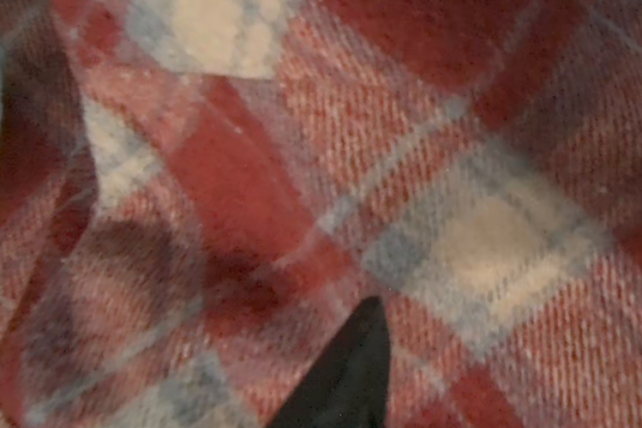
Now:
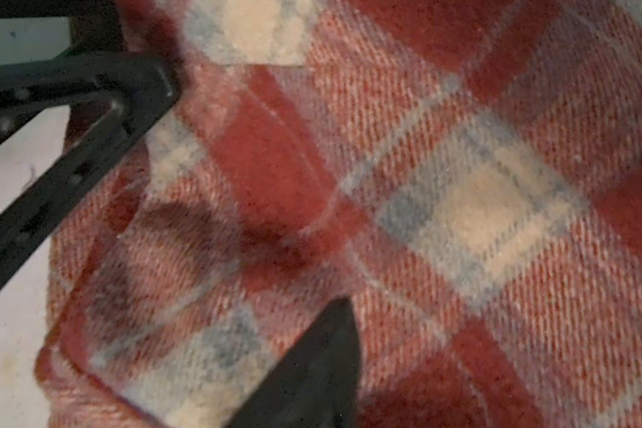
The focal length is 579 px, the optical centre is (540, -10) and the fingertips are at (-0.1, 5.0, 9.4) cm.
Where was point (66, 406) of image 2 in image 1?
out of view
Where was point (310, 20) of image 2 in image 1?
[279, 27]
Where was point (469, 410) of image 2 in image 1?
out of view
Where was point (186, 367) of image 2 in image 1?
[139, 427]
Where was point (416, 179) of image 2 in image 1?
[410, 214]
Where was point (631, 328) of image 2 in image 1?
out of view
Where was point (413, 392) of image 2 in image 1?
out of view
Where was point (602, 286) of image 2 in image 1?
[627, 336]
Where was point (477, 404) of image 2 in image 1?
out of view
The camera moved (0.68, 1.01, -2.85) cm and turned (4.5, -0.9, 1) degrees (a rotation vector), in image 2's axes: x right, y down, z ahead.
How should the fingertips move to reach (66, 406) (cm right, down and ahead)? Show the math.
Match in image 1: out of view, so can't triangulate
Depth: about 16.9 cm
Right of the camera: about -14.0 cm
Down from the camera: about 11.3 cm
Offset = (right, down, depth) - fingertips = (-14.0, 11.3, 16.9) - (-0.1, 5.0, 9.4) = (-13.9, 6.3, 7.5) cm
Between the fingers? no
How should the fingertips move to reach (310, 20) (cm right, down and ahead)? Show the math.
Match in image 1: (279, 27)
Lens distortion: small
Without the rotation = (279, 27) rotated by (-4.5, 0.9, -1) degrees = (289, 77)
Disparity in y = 77 - 20 = 57 px
Pixels from centre = 77 - (-10) = 87 px
Depth = (focal length * move down - pixels from centre * move ahead) / disparity = (579 * 1.01 - 87 * (-2.85)) / 57 = (584.79 - (-247.95)) / 57 = 832.74 / 57 = 14.6 cm
Right of the camera = (x - centre x) * depth / focal length = (310 - 540) * 14.6 / 579 = -5.8 cm
Down from the camera = (y - centre y) * depth / focal length = (20 - (-10)) * 14.6 / 579 = 0.8 cm
Offset = (right, down, depth) - fingertips = (-5.8, 0.8, 14.6) - (-0.1, 5.0, 9.4) = (-5.7, -4.2, 5.2) cm
Between the fingers? no
